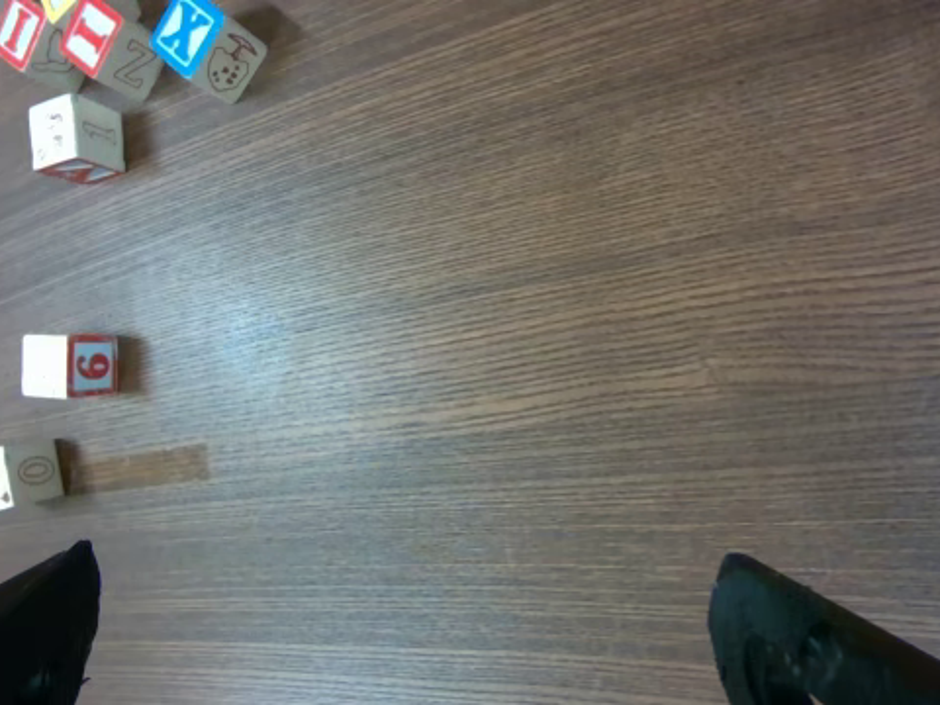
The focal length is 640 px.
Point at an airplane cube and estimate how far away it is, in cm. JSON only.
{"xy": [69, 361], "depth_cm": 28.8}
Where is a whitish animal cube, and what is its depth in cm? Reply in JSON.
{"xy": [73, 126], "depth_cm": 28.4}
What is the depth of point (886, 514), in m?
0.193
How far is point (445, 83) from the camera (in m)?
0.247
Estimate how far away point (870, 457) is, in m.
0.194
